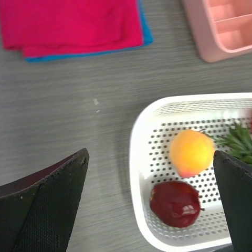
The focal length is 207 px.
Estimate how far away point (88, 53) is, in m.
0.35
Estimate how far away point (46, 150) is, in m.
0.35
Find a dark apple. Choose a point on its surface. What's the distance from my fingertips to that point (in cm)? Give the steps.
Where the fingertips would meet: pixel (152, 152), depth: about 14.9 cm
Dark apple: pixel (175, 203), depth: about 32.6 cm
Forward = object depth - fingertip depth = 32.6 - 14.9 = 17.7 cm
Right of the fingertips: about 3.2 cm
Down from the fingertips: about 10.3 cm
Total distance = sqrt(forward^2 + right^2 + down^2) = sqrt(17.7^2 + 3.2^2 + 10.3^2) = 20.7 cm
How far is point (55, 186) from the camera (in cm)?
9.8
